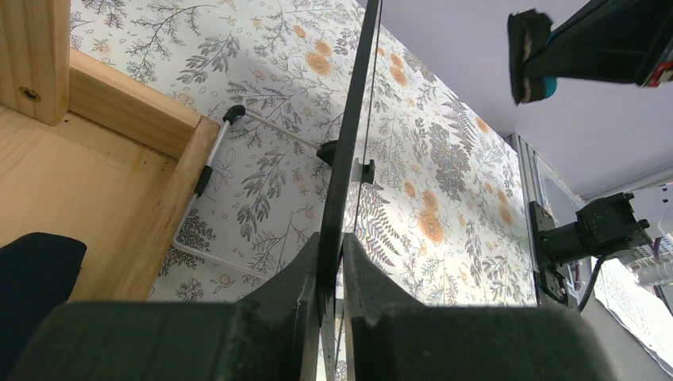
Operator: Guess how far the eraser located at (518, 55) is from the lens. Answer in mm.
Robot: roughly 270 millimetres
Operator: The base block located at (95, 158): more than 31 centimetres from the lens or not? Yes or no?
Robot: no
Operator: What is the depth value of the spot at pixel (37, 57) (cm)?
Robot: roughly 19.1 centimetres
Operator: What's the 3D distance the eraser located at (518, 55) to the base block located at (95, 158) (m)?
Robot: roughly 0.329 metres
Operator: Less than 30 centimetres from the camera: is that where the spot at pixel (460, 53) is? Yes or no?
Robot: no
